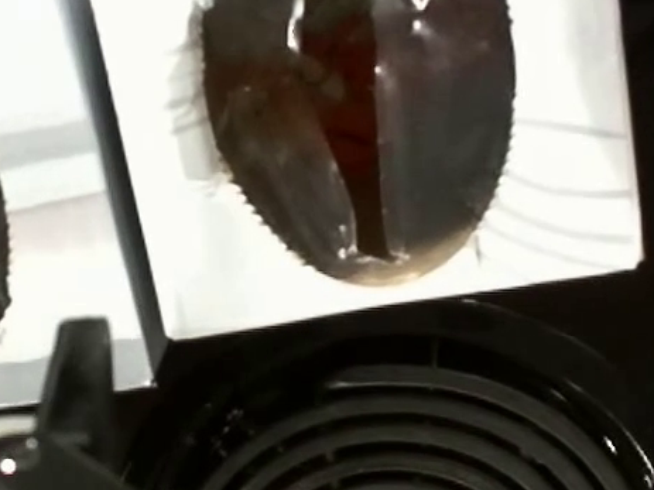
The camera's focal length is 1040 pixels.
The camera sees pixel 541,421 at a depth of 15.6 inches.
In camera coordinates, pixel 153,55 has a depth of 9.1 inches.
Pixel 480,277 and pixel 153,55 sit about 3.6 inches from each other.
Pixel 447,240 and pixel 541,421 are 6.8 inches apart.
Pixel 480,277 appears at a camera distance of 9.8 inches.
